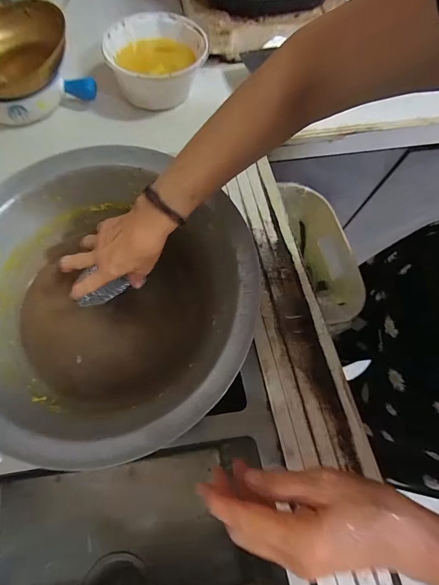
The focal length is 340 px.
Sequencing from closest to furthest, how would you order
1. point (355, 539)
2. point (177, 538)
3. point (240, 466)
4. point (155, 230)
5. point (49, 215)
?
point (355, 539) → point (240, 466) → point (155, 230) → point (49, 215) → point (177, 538)

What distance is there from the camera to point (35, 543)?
0.48 metres

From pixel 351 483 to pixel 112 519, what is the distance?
43.2cm

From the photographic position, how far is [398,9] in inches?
9.57

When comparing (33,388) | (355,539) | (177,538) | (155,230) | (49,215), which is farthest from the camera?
(177,538)

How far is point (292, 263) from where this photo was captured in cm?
47.1

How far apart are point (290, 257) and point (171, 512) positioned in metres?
0.43

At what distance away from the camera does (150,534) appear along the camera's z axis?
52.0 cm

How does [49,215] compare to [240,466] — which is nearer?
[240,466]

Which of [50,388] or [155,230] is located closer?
[155,230]

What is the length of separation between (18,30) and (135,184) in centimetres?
33.7

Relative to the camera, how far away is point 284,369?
1.372 ft

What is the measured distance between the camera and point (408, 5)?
24.1 cm

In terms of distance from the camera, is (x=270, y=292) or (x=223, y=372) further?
(x=270, y=292)

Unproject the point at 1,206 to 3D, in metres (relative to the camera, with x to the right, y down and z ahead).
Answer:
(-0.296, -0.119, 0.401)

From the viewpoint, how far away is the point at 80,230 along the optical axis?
0.50 meters

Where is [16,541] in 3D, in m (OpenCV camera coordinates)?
(-0.306, 0.365, 0.474)

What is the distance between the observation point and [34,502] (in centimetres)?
50.2

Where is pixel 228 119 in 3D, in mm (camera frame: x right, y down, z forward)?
(4, -164, 311)

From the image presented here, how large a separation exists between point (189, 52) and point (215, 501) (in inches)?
24.62

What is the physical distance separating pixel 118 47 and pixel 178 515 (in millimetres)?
765

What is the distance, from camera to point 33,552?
18.70 inches

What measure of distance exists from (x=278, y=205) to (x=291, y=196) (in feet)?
0.60
